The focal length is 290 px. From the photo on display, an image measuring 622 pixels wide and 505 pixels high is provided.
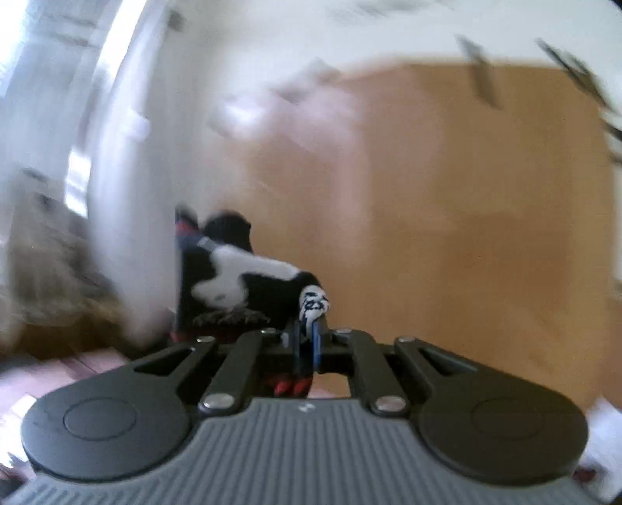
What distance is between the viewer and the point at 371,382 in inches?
2.61

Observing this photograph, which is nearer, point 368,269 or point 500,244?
point 500,244

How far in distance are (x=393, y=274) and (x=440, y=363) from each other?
295 millimetres

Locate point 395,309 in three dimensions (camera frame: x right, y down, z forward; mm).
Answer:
(104, 60, 364)

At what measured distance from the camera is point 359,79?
36.7 centimetres

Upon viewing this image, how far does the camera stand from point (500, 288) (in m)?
0.283

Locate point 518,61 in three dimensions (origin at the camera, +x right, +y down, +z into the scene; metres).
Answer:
(0.259, -0.258, 0.235)

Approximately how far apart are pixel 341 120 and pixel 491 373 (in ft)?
1.335

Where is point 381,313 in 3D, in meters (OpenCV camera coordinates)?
(0.088, 0.067, 0.376)

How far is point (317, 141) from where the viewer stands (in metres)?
0.416

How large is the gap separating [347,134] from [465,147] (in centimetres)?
16.9

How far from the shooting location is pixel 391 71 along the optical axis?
33.8 cm

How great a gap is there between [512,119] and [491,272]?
188 mm

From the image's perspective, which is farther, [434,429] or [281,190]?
[281,190]

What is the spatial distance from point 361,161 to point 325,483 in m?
0.388

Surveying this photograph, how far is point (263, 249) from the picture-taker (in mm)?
495

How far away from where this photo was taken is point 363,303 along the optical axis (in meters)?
0.393

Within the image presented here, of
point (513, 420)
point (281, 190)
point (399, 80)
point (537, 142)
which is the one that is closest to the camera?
point (513, 420)

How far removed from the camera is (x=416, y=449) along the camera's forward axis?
4.2 centimetres

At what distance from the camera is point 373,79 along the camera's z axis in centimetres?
35.4

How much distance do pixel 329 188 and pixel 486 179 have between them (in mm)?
217

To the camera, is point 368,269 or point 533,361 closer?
point 533,361

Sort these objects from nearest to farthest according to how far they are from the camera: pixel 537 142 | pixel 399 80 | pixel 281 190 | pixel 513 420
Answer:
pixel 513 420, pixel 537 142, pixel 399 80, pixel 281 190
